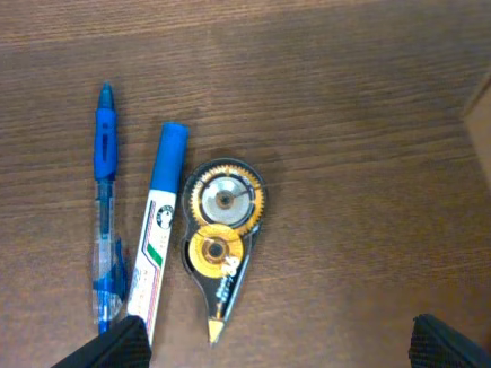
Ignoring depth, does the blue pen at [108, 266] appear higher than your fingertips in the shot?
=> Yes.
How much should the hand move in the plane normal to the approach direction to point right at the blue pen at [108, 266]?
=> Left by 95 mm, then down by 47 mm.
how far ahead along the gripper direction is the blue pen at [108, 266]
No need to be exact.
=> 93 mm.
